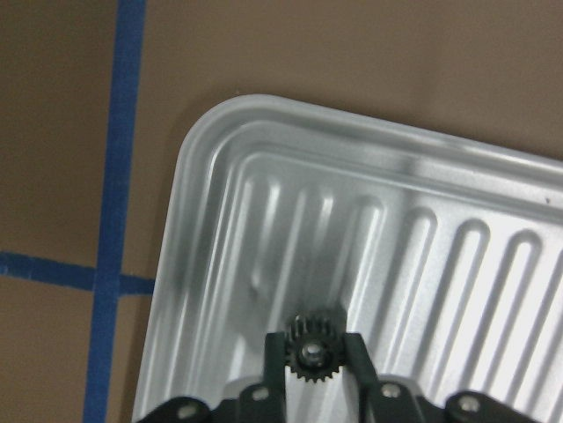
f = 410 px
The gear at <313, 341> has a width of 2.0 centimeters.
